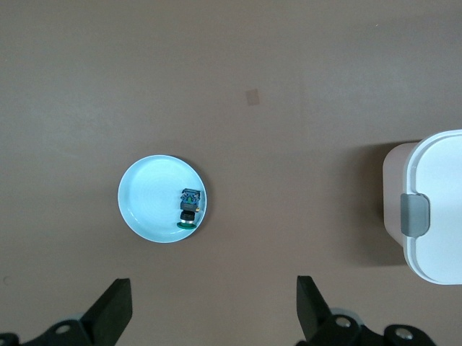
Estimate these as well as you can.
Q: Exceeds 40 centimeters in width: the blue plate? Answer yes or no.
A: no
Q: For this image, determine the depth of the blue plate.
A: 58.7 centimeters or so.
